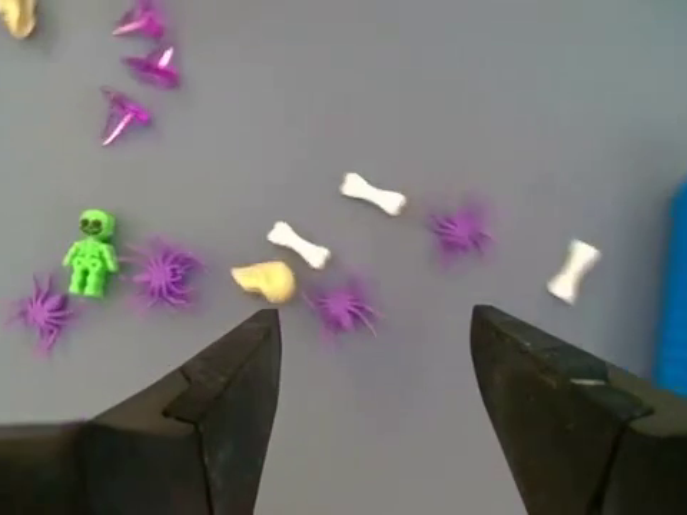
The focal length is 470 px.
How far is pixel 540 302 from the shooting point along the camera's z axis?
0.19m

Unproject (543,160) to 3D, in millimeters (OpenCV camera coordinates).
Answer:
(84, -41, 198)

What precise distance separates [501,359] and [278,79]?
0.516 ft

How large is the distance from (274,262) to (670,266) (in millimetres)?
157

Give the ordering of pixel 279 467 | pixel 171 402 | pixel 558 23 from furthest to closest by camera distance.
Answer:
1. pixel 558 23
2. pixel 279 467
3. pixel 171 402

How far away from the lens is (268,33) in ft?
0.66

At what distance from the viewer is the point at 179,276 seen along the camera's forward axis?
185 mm

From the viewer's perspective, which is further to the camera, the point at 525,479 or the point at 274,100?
the point at 274,100

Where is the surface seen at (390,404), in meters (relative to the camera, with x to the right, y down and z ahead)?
(0.018, 0.058, 0.186)

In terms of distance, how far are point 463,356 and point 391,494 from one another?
0.198ft

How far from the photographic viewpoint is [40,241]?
0.627 ft

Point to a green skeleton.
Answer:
(89, 256)

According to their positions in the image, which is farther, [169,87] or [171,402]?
[169,87]

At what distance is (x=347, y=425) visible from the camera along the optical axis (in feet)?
0.61

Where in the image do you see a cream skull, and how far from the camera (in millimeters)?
[262, 281], 180 millimeters

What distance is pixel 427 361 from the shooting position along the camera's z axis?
188mm

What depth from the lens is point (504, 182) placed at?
0.20m

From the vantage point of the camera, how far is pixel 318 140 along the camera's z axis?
0.647 ft

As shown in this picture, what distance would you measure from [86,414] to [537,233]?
0.20 meters
